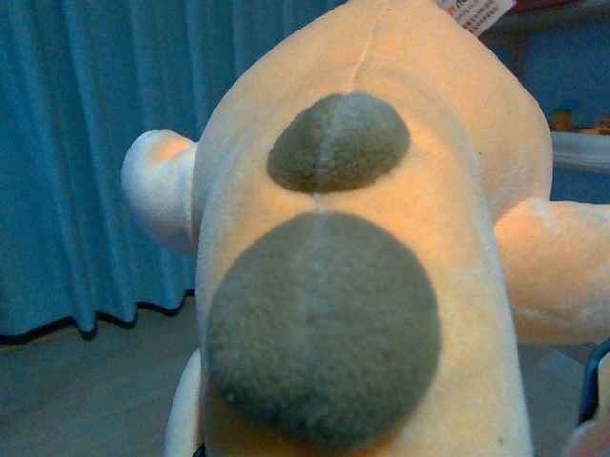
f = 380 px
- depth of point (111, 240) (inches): 40
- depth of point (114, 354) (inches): 40
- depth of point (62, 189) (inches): 37
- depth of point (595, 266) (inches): 3
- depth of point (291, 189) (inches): 3
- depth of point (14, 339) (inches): 40
